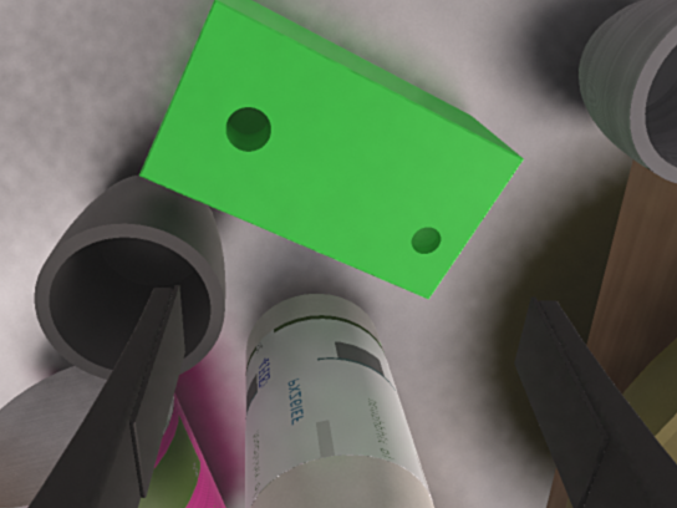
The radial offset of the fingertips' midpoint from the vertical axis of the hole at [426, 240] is 1.3 inches.
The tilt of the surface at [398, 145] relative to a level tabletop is 0°.
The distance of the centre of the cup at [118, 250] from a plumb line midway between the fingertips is 2.4 inches.
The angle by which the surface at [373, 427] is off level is 90°.
